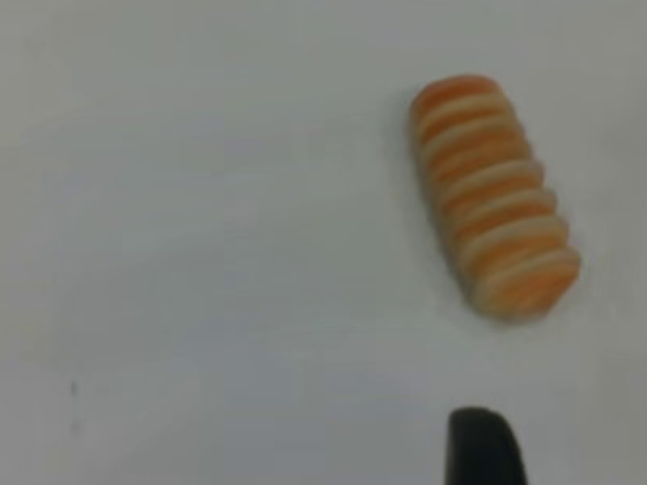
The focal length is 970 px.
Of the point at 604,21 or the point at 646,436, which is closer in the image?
the point at 646,436

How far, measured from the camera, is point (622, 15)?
2.008 feet

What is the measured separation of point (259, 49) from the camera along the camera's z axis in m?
0.60

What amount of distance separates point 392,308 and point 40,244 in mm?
199

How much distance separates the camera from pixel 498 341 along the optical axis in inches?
20.34

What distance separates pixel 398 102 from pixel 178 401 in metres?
0.22

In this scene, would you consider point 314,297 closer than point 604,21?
Yes

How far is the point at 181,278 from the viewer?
53.5 centimetres

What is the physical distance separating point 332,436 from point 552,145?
0.22 metres

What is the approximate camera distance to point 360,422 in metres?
0.50

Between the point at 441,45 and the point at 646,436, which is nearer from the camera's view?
the point at 646,436

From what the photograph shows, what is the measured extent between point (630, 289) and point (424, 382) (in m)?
0.13

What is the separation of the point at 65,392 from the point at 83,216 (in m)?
0.10

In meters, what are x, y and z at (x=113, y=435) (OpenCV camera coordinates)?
(-0.107, 0.098, 0.496)

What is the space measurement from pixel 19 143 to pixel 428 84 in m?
0.24

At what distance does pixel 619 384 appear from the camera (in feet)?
1.66

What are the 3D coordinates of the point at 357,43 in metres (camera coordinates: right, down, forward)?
(0.021, -0.124, 0.605)

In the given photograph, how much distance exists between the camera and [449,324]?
1.711 feet

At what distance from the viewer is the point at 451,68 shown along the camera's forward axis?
0.60 meters

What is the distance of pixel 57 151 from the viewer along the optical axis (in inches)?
22.48

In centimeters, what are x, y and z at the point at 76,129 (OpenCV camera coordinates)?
(-14.5, -6.7, 57.8)
